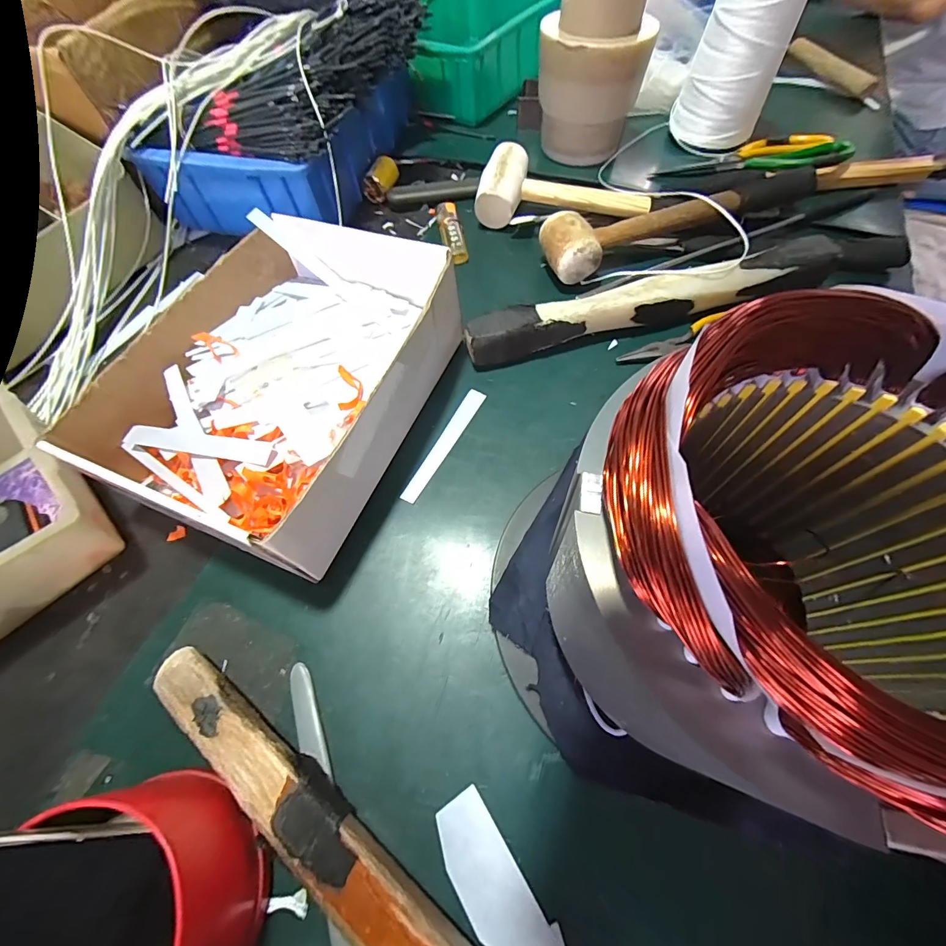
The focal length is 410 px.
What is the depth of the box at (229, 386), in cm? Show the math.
Edge pixels: (352, 228), (181, 523)
Actual span ≈ 25.2 cm
Span in pixels = √((352 - 181)² + (523 - 228)²) = 341 px
Distance from the camera = focal length · actual span / span in pixels = 410 · 25.2 / 341 = 30.3 cm
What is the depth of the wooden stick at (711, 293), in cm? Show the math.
Edge pixels: (467, 345), (904, 239)
Actual span ≈ 38.0 cm
Span in pixels = √((904 - 467)² + (345 - 239)²) = 450 px
Distance from the camera = focal length · actual span / span in pixels = 410 · 38.0 / 450 = 34.6 cm
